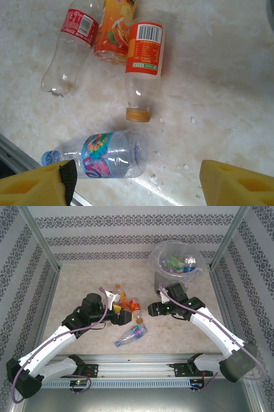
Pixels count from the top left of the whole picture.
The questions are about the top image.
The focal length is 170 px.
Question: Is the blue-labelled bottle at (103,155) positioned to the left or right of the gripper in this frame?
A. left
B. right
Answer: A

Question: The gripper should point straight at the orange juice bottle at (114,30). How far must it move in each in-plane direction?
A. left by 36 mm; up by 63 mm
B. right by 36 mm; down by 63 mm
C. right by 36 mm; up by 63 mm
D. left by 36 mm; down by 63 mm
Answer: A

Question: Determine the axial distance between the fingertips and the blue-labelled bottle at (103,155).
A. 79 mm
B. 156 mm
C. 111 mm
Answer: C

